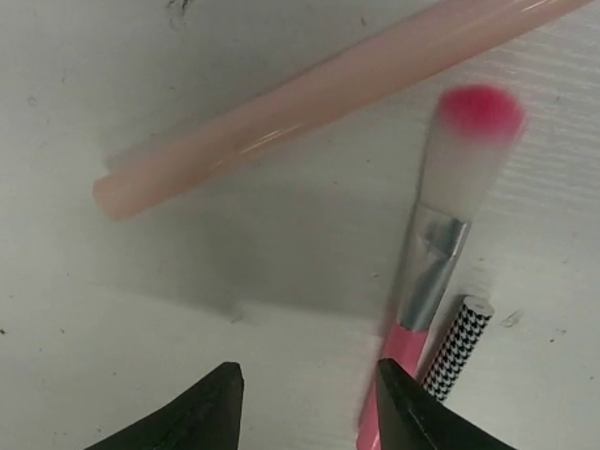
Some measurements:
Q1. Is the pale pink pencil @ x=351, y=89 at a distance of less than 0.046 m from the tips of the gripper fingers?
A1. No.

Q2. The checked black pencil @ x=461, y=339, left of the hand or right of it?
A2. Right.

Q3. From fingertips to the pink brush @ x=433, y=253, what's the distance?
A3. Roughly 0.048 m.

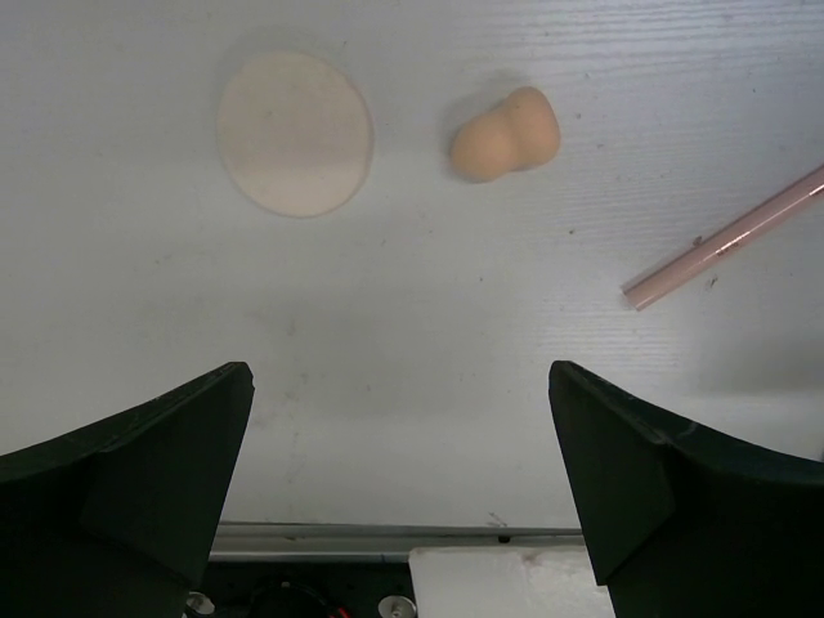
Q4. Is the pink pencil @ x=721, y=241 at a distance of less than 0.6 m from the tips of the gripper fingers?
A4. Yes.

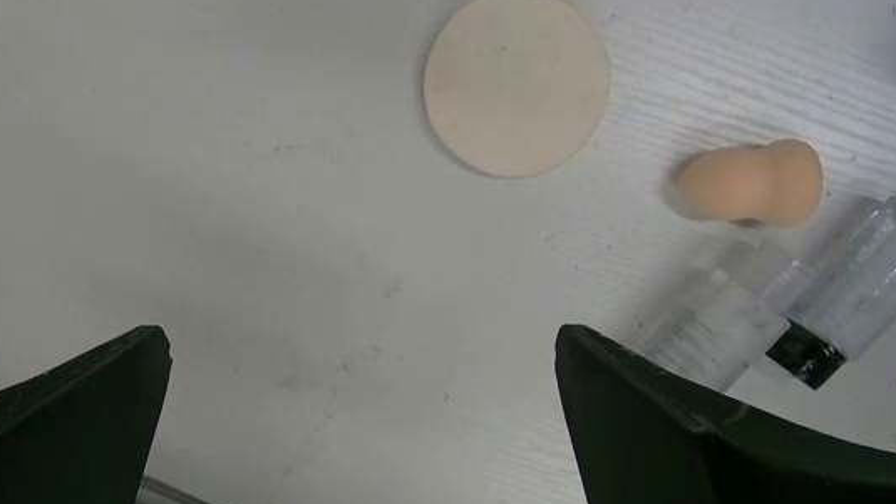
Q5. Is the cream round puff at a distance of less than 0.13 m from the tips of the gripper fingers?
A5. No.

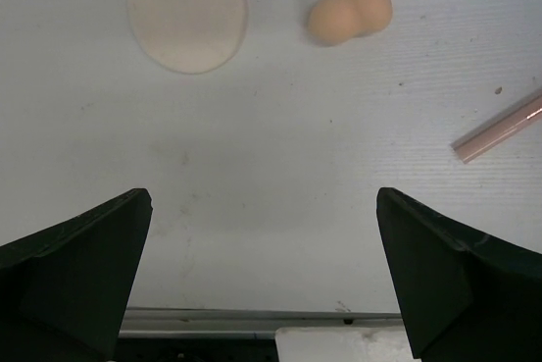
Q6. Is the puff at a distance of less than 0.5 m from the tips of the gripper fingers?
A6. Yes.

